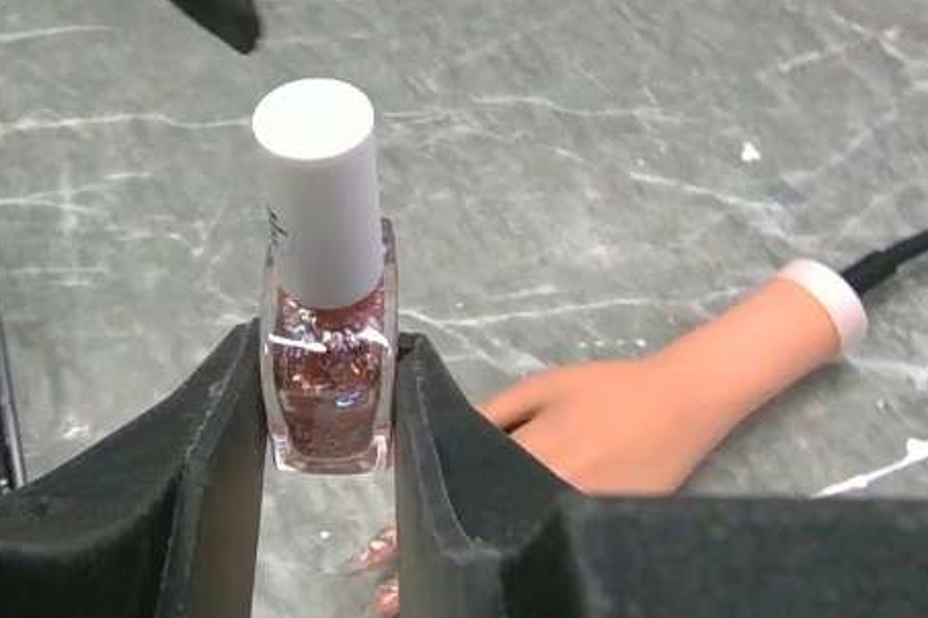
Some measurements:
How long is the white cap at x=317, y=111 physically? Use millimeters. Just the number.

32

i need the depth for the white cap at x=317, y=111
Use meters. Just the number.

0.112

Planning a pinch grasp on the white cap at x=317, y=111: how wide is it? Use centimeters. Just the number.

1.4

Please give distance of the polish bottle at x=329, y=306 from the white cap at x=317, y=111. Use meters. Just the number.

0.029

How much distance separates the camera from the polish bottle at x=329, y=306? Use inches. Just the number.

5.0

